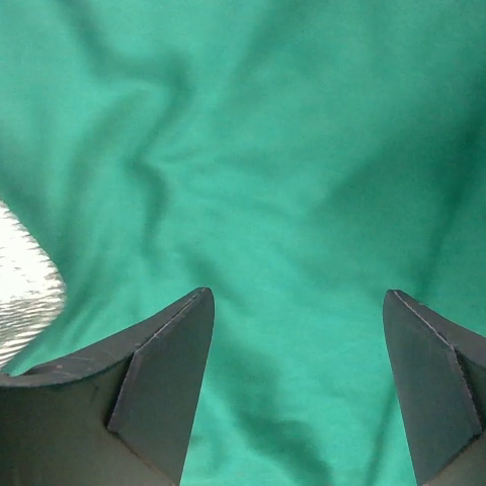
Q: lateral offset of the cloth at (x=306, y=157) from the end effector's fingertips. Give it in m.

0.007 meters to the right.

Depth reading at the cloth? Give it in m.

0.210 meters.

